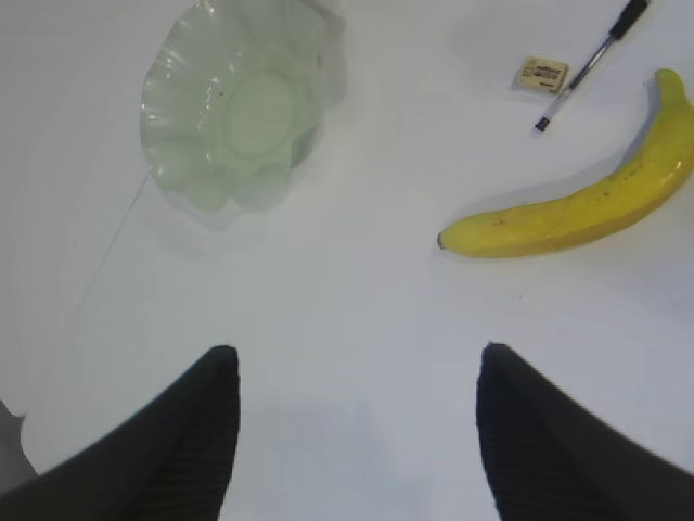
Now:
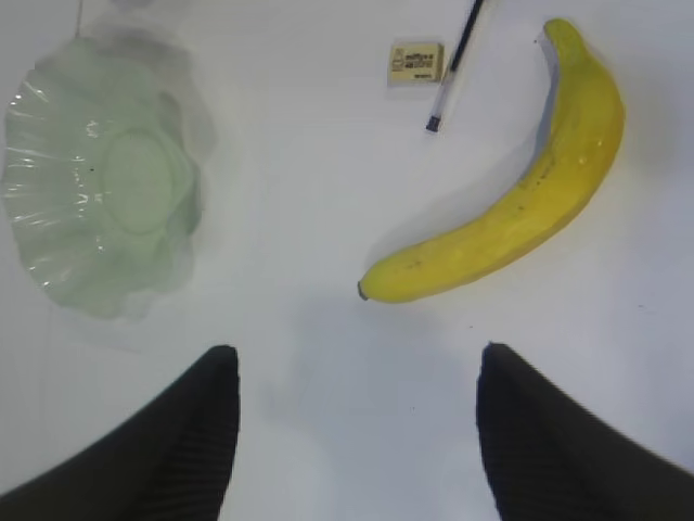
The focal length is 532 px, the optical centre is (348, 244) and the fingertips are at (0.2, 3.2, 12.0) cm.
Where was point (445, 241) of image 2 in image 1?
[529, 209]
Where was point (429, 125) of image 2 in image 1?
[539, 124]
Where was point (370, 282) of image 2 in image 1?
[450, 234]
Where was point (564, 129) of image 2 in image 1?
[656, 143]
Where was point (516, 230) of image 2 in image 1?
[596, 211]
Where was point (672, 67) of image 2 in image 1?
out of view
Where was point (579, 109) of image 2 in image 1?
[672, 132]
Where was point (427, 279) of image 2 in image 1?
[505, 239]
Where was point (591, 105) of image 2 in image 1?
[682, 131]
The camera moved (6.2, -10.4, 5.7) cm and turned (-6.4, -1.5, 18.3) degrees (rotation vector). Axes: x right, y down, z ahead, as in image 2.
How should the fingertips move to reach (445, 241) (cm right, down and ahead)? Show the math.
Same point in image 1: (529, 209)
Lens distortion: small
With the camera's turn undone = (529, 209) rotated by (6.4, 1.5, -18.3) degrees = (518, 90)
Disparity in y = 90 - 241 = -151 px
Pixels from centre = 90 - 244 = -154 px
Depth = (focal length * move down - pixels from centre * move ahead) / disparity = (532 * (-10.4) - (-154) * 5.7) / (-151) = (-5532.8 - (-877.8)) / (-151) = -4655 / (-151) = 30.8 cm
Right of the camera = (x - centre x) * depth / focal length = (445 - 348) * 30.8 / 532 = 5.6 cm
Down from the camera = (y - centre y) * depth / focal length = (241 - 244) * 30.8 / 532 = -0.2 cm
Offset = (right, down, depth) - fingertips = (5.6, -0.2, 30.8) - (0.2, 3.2, 12.0) = (5.4, -3.4, 18.8) cm
Would the fingertips close on that exact spot? no
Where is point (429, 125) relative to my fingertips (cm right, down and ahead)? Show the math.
Same point in image 1: (539, 124)
Lens distortion: small
With the camera's turn undone = (539, 124) rotated by (6.4, 1.5, -18.3) degrees = (503, 0)
Disparity in y = 0 - 125 = -125 px
Pixels from centre = 0 - 244 = -244 px
Depth = (focal length * move down - pixels from centre * move ahead) / disparity = (532 * (-10.4) - (-244) * 5.7) / (-125) = (-5532.8 - (-1390.8)) / (-125) = -4142 / (-125) = 33.1 cm
Right of the camera = (x - centre x) * depth / focal length = (429 - 348) * 33.1 / 532 = 5.0 cm
Down from the camera = (y - centre y) * depth / focal length = (125 - 244) * 33.1 / 532 = -7.4 cm
Offset = (right, down, depth) - fingertips = (5.0, -7.4, 33.1) - (0.2, 3.2, 12.0) = (4.8, -10.6, 21.1) cm
Would the fingertips close on that exact spot? no
